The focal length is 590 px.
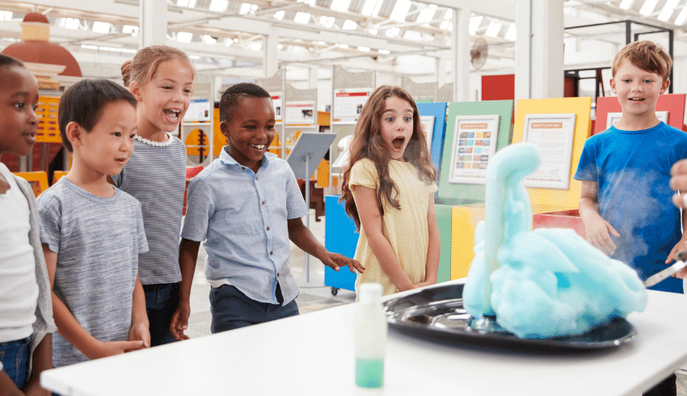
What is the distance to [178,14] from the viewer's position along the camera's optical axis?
10953 millimetres

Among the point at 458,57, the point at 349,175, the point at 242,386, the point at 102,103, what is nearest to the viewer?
the point at 242,386

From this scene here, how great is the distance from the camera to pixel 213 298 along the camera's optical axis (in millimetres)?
1657

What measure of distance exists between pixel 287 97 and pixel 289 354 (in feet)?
28.8

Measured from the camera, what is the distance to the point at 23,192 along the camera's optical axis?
4.03 feet

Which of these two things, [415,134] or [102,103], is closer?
[102,103]

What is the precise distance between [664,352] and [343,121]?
24.4 ft

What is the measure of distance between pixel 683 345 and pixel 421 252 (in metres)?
0.96

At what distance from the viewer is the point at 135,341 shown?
1.33 metres

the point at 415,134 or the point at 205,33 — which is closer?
the point at 415,134

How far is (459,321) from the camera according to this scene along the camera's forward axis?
1140mm

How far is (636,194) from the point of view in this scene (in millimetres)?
2004

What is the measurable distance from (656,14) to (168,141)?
1210 centimetres

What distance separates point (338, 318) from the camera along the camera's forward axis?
122 centimetres

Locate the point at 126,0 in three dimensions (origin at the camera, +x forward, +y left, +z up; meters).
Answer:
(10.34, 3.82, 3.48)

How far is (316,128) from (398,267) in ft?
24.6

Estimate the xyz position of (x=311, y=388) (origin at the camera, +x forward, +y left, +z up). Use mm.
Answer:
(850, 46, -275)

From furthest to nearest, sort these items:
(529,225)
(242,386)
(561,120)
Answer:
(561,120), (529,225), (242,386)

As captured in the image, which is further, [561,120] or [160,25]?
[160,25]

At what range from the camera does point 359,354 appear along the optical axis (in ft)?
2.79

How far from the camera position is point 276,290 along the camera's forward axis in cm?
170

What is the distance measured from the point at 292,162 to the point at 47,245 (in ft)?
12.8

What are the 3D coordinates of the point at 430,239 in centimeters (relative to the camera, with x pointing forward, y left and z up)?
(203, -30, -14)
